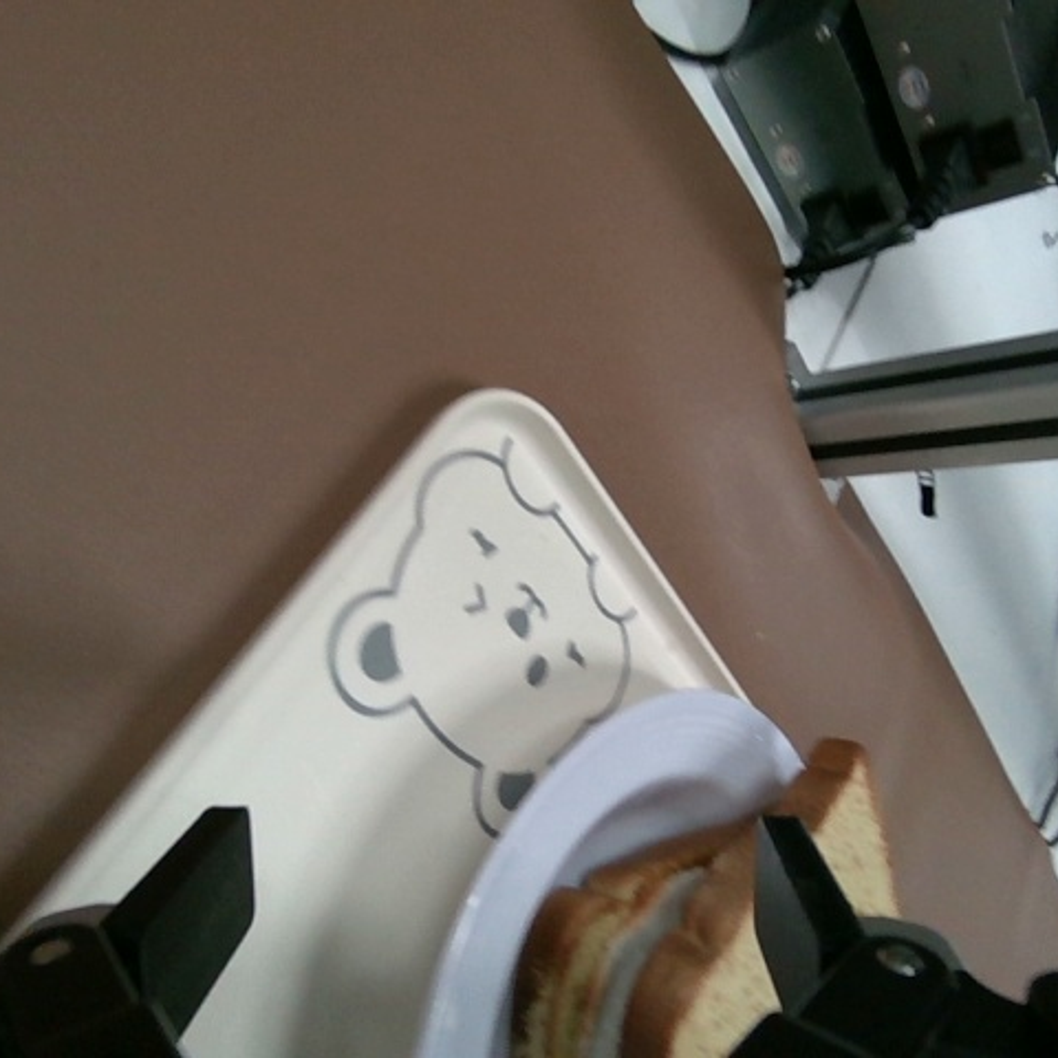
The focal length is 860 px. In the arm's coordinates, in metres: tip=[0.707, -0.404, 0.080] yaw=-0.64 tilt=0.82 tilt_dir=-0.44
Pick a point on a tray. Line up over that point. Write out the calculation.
Tray: pixel (292, 730)
Going straight down, the gripper lands at: (287, 794)
Gap right in the picture ≈ 0.001 m
Gap up in the picture ≈ 0.017 m
Picture right, in the arm's axes = (cos(yaw), sin(yaw)) = (cos(-0.64), sin(-0.64)) = (0.802, -0.597)
Picture up, in the arm's axes = (-sin(yaw), cos(yaw)) = (0.597, 0.802)
Move = gap right × picture right + gap up × picture up = 0.001 × (0.802, -0.597) + 0.017 × (0.597, 0.802) = (0.011, 0.013) m
Target = tip + move = (0.707, -0.404) + (0.011, 0.013) = (0.718, -0.391) m
Distance to move = √(0.011² + 0.013²) = 0.017 m
Lined up to begin with (within 0.02 m)? 0.017 < 0.02, so yes
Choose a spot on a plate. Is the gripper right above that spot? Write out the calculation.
Plate: pixel (664, 761)
Going straight down, the gripper lands at: (287, 794)
Gap right in the picture ≈ 0.123 m
Gap up in the picture ≈ -0.007 m, ignoring height (the point only appears above the landing spot because of the viewpoint)
Picture right, in the arm's axes = (cos(yaw), sin(yaw)) = (cos(-0.64), sin(-0.64)) = (0.802, -0.597)
Picture up, in the arm's axes = (-sin(yaw), cos(yaw)) = (0.597, 0.802)
Move = gap right × picture right + gap up × picture up = 0.123 × (0.802, -0.597) + (-0.007) × (0.597, 0.802) = (0.094, -0.079) m
Target = tip + move = (0.707, -0.404) + (0.094, -0.079) = (0.801, -0.483) m
Distance to move = √(0.094² + (-0.079)²) = 0.123 m
Lined up (within 0.02 m)? 0.123 ≥ 0.02, so no
